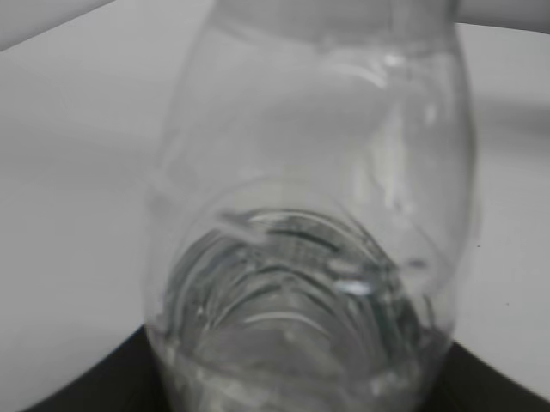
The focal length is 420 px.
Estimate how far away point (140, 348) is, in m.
0.086
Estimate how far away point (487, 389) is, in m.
0.071
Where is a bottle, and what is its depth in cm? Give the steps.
Position in the image: (319, 214)
Opposite edges: (150, 205), (471, 205)
Apparent size = 471 − 150 = 321 px
Physical size ≈ 20.5 cm
Depth = focal length × physical size / apparent size = 420 × 20.5 / 321 = 26.8 cm
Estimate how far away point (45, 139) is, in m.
0.315
